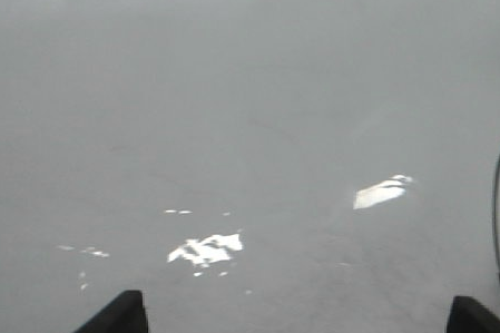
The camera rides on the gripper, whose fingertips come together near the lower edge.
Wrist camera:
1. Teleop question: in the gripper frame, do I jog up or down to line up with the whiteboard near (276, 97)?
The gripper should go up.
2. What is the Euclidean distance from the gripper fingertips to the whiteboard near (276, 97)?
It's 0.130 meters.
